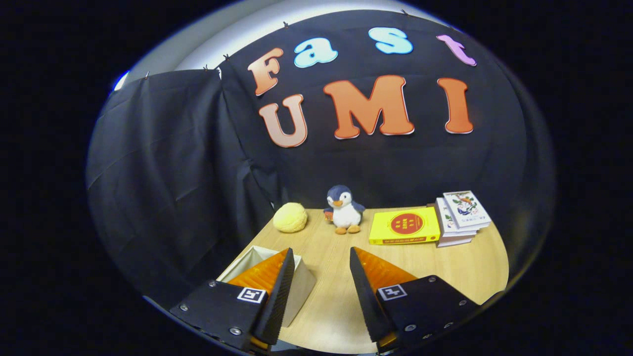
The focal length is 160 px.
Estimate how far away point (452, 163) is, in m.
0.550
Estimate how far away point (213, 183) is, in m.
0.891
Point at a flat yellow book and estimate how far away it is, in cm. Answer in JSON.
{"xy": [404, 226], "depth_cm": 53.2}
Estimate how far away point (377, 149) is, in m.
0.691
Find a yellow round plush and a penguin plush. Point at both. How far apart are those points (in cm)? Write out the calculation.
Yellow round plush: pixel (290, 217), depth ≈ 69.3 cm
Penguin plush: pixel (343, 210), depth ≈ 63.9 cm
Difference across the image ≈ 23.1 cm
Depth difference = 69.3 - 63.9 = 5.4 cm
Straight-line distance = √(difference across the image² + depth difference²) = √(23.1² + 5.4²) = 23.7 cm
